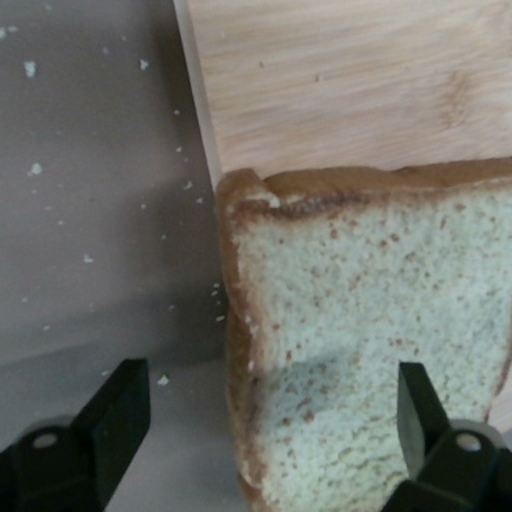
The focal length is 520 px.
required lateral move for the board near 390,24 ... Right.
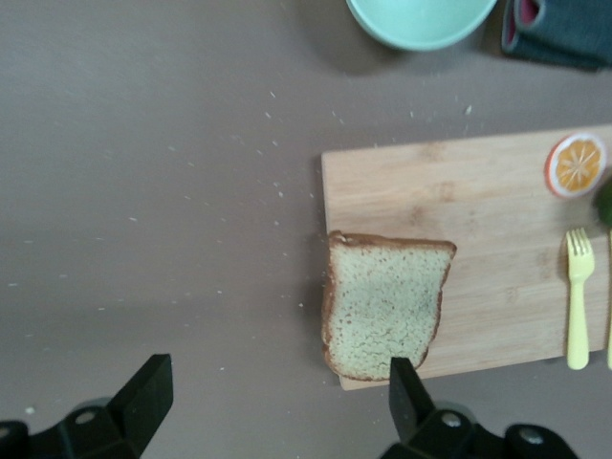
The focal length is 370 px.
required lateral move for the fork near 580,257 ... Right.
